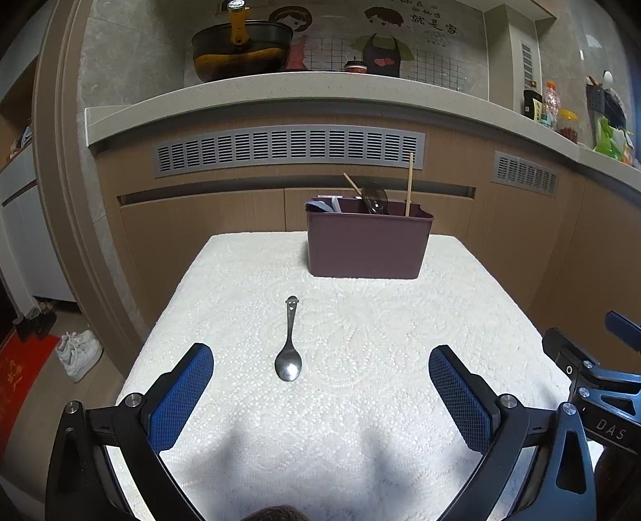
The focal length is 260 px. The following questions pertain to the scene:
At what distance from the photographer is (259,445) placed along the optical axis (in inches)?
6.63

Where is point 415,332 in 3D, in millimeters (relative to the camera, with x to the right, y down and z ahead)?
(117, 87, 289)

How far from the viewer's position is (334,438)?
0.581ft

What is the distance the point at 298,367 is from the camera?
244 mm

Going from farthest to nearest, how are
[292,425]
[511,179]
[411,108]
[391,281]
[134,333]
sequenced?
1. [134,333]
2. [511,179]
3. [411,108]
4. [391,281]
5. [292,425]

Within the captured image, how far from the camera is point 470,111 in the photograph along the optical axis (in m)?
0.398

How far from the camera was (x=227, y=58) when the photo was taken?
1.567 feet

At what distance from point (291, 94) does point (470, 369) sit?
1.656 feet

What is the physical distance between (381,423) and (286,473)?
0.094 m

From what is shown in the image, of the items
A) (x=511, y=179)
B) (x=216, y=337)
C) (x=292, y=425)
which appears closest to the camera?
(x=292, y=425)

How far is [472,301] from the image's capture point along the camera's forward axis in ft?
1.105

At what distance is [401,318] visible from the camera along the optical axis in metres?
0.313

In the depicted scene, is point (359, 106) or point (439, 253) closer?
point (359, 106)

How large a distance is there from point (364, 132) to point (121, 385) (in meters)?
1.098

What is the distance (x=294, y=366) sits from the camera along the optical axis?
0.244 meters

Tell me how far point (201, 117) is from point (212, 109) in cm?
2.9

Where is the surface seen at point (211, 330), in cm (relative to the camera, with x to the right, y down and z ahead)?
(-13.3, 8.5, 28.5)

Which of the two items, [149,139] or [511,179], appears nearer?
[149,139]

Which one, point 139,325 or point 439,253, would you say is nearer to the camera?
point 439,253

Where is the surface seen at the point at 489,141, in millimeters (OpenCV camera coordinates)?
(389, -278, 446)

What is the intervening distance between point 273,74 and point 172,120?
23.5 centimetres

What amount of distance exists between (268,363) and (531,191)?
0.735m

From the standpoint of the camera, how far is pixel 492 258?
59.6 centimetres
